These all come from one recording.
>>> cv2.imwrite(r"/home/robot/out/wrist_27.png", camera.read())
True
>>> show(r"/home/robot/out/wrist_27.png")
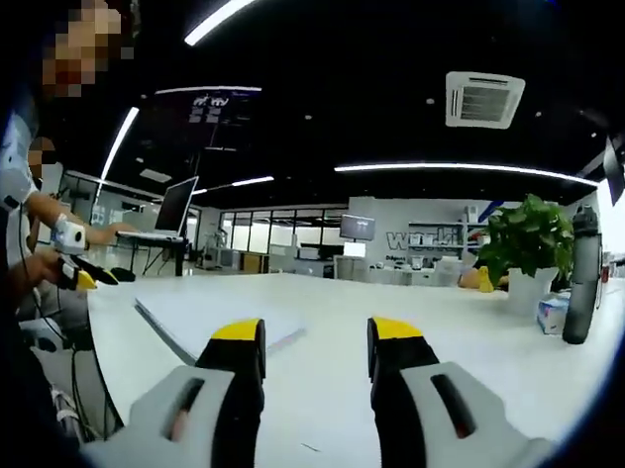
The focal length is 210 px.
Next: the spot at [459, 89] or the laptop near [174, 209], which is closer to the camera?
The laptop near [174, 209]

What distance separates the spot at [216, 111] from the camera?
About 72.5 cm

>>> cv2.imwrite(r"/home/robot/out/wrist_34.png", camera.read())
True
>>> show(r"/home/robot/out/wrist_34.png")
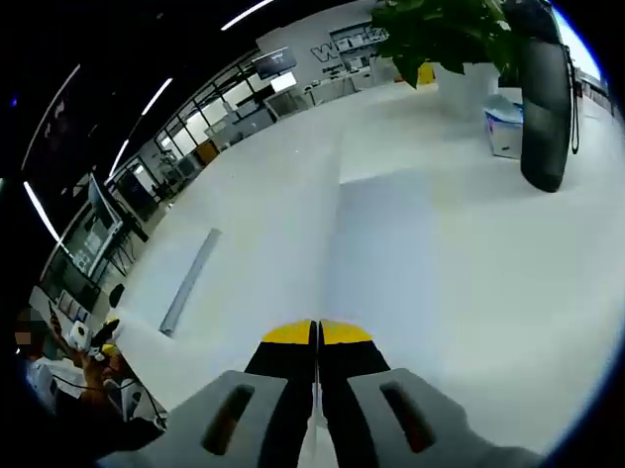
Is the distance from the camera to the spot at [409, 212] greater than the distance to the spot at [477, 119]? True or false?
False

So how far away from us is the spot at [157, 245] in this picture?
About 56.3 cm

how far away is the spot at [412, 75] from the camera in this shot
About 29.1 cm

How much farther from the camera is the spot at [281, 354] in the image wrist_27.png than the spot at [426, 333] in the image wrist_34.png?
13.2 cm

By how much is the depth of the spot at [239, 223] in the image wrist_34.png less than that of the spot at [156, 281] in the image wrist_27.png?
16.1 cm

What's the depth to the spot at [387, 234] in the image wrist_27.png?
About 517.0 cm

